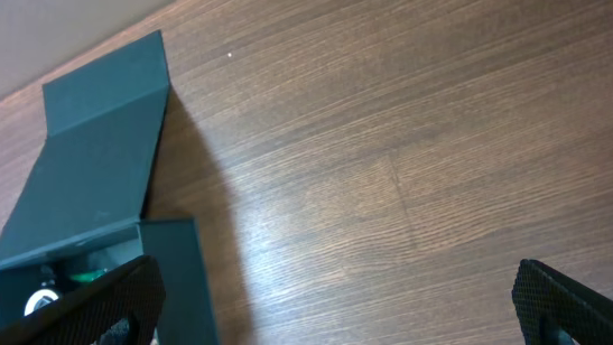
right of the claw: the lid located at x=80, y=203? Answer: nope
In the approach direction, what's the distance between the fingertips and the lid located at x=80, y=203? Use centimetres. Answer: 24.2
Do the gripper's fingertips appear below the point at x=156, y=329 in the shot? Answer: nope
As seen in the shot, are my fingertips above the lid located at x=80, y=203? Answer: nope
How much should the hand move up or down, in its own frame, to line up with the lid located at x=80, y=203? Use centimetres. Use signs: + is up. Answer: -14.3
